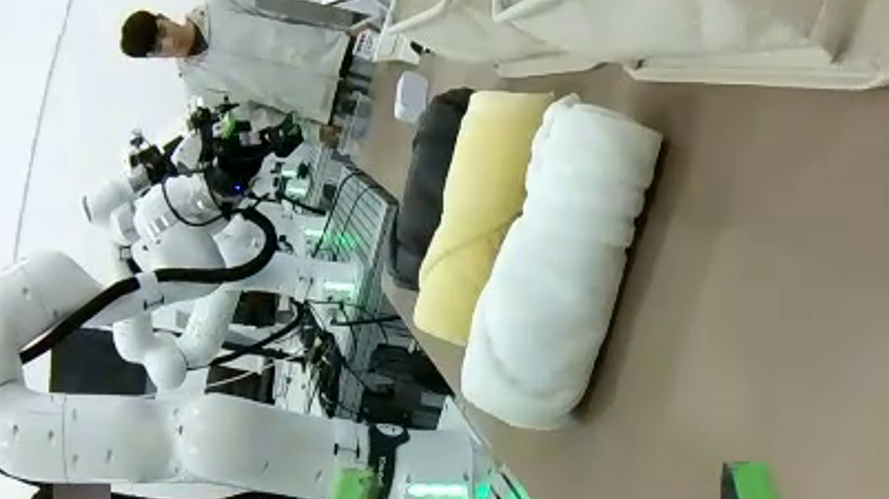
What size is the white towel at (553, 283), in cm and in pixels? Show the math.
Actual span ~ 20.6 cm
Opposite edges: (505, 422), (614, 113)
Span in pixels = sqrt((614 - 505)**2 + (422 - 113)**2) = 328 px
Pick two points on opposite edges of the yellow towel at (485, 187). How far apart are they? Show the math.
Actual span ~ 20.8 cm
Opposite edges: (442, 338), (512, 95)
Span in pixels = sqrt((512 - 442)**2 + (338 - 95)**2) = 253 px
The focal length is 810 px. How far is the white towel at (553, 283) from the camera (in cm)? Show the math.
Depth = focal length * actual span / span in pixels = 810 * 20.6 / 328 = 50.9 cm
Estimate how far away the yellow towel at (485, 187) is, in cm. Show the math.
Depth = focal length * actual span / span in pixels = 810 * 20.8 / 253 = 66.6 cm
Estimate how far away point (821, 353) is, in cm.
35.2
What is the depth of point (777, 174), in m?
0.407
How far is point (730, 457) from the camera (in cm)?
39.3
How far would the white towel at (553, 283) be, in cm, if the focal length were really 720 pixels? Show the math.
Depth = focal length * actual span / span in pixels = 720 * 20.6 / 328 = 45.2 cm
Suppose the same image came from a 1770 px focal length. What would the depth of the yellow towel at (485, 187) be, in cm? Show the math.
Depth = focal length * actual span / span in pixels = 1770 * 20.8 / 253 = 145.5 cm
